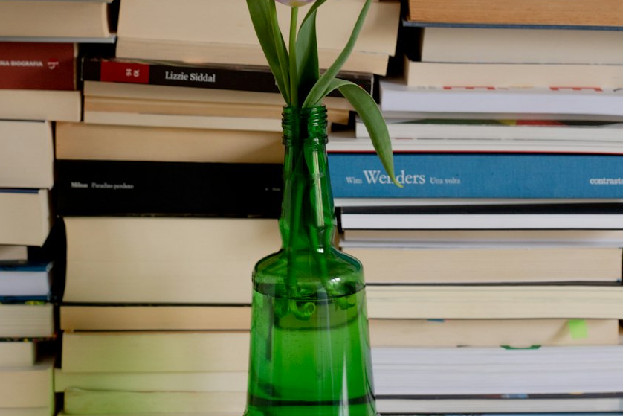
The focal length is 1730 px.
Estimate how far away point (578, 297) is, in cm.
117.2
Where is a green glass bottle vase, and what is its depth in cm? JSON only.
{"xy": [308, 344], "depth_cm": 106.4}
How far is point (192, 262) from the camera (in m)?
1.17
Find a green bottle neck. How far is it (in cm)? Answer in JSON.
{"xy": [305, 181], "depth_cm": 106.9}
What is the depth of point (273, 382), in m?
1.07
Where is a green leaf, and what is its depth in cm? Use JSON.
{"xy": [262, 19], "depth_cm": 106.6}
